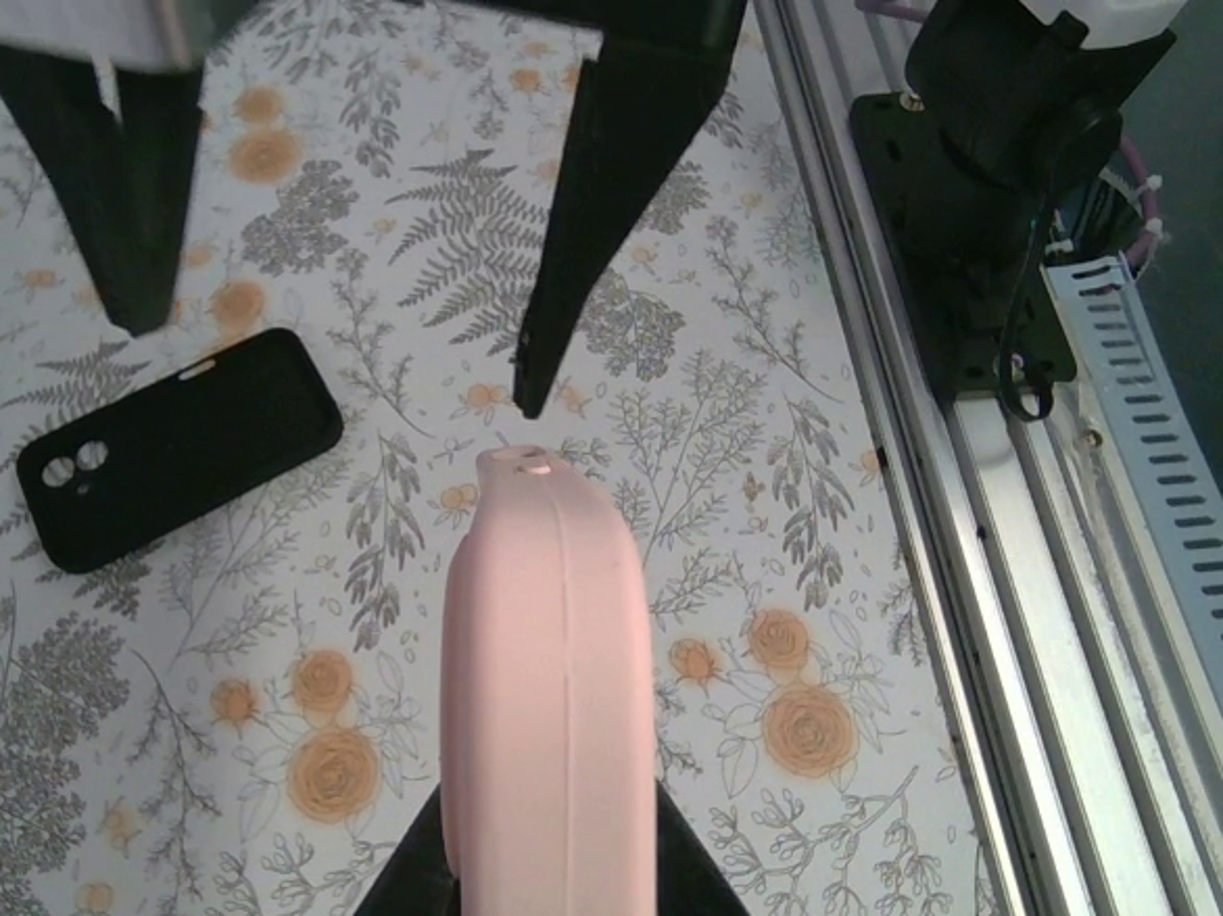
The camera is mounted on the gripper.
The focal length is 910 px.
camera depth of the pink phone case @ <547, 687>:
6.6 cm
the black phone @ <124, 474> end-to-end length:
15.3 cm
the black phone @ <124, 474> depth:
44.1 cm
viewer distance to the flowered table cover @ <26, 783>:
38.6 cm
